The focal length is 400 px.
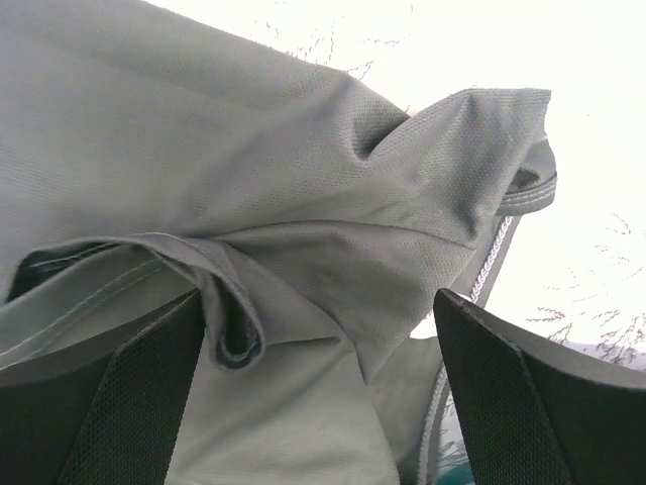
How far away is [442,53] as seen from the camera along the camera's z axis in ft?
0.524

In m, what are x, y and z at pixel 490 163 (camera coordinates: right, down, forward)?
(0.066, -0.033, 0.156)

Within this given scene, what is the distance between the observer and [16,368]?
7.6 centimetres

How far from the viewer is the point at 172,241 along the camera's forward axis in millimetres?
143

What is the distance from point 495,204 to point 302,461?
14.3 cm

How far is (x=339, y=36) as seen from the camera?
0.490 feet

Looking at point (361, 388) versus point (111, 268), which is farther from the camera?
point (361, 388)

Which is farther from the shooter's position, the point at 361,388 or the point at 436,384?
the point at 436,384

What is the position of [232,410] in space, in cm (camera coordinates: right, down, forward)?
(-4.0, 7.2, 17.4)

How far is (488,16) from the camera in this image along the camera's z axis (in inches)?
6.29

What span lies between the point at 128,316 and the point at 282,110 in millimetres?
100

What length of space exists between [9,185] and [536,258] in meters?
0.227

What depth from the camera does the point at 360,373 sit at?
0.603 feet

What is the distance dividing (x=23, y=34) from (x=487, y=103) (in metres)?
0.164

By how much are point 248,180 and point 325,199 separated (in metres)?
0.032

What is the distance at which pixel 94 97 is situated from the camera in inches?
5.39

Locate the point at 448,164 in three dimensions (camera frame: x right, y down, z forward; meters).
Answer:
(0.051, -0.034, 0.162)

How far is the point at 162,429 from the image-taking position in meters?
0.108

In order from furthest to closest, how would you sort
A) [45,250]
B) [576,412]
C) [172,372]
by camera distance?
[45,250]
[172,372]
[576,412]

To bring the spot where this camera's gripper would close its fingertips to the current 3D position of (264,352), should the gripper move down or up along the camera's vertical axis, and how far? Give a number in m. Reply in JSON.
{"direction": "down", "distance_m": 0.026}

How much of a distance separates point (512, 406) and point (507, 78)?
14.0cm

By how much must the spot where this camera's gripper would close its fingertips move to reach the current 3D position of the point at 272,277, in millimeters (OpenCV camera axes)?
(-20, -7, 14)

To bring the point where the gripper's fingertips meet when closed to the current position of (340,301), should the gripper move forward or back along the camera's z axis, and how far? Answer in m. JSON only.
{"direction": "forward", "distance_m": 0.027}

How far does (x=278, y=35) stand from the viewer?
0.475 ft

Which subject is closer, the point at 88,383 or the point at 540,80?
the point at 88,383

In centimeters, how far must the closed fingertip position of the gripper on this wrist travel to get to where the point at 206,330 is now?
4.6

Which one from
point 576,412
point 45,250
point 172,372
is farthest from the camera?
point 45,250
